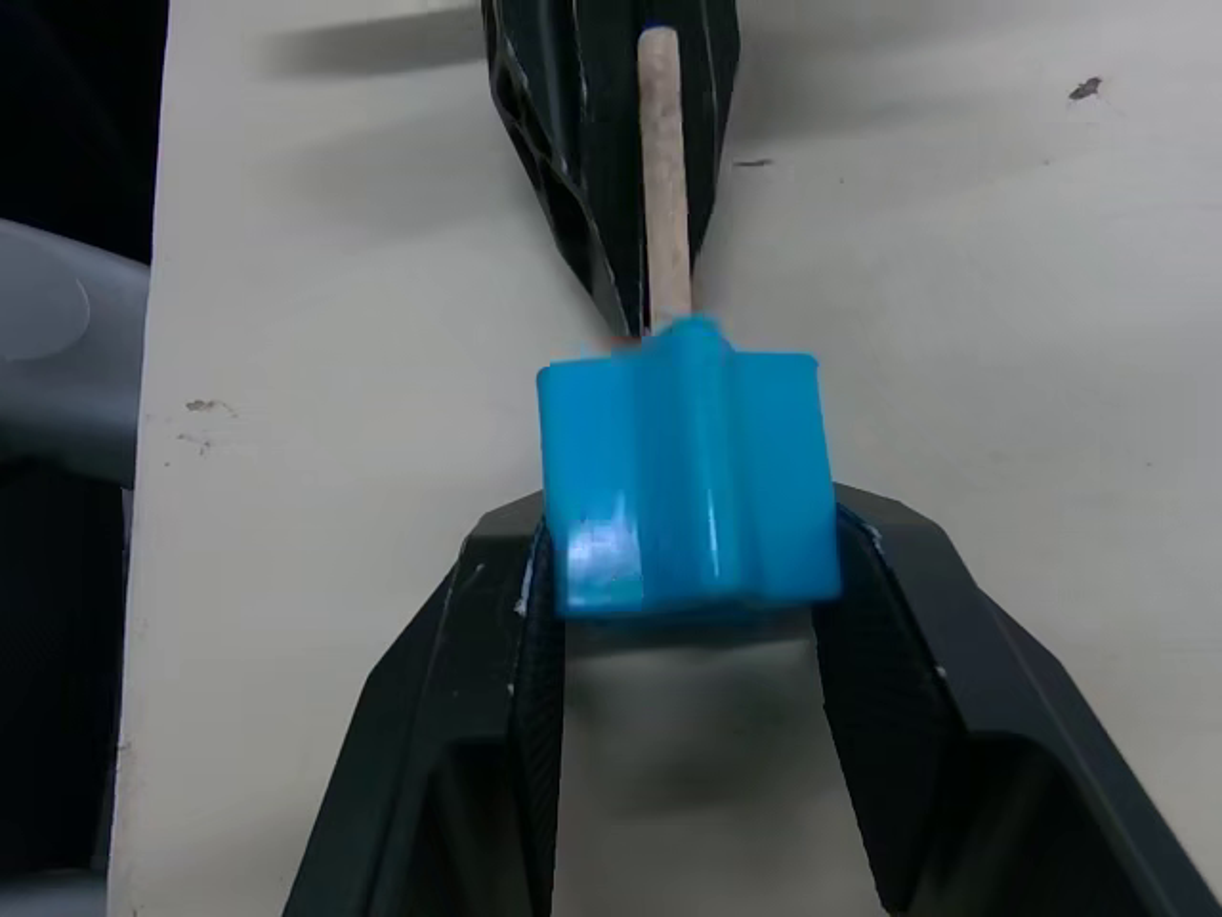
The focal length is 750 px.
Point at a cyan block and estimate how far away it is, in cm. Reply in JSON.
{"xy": [690, 497], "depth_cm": 7.3}
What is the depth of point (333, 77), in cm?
14.4
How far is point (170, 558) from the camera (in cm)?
10.5
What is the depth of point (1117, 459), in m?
0.107
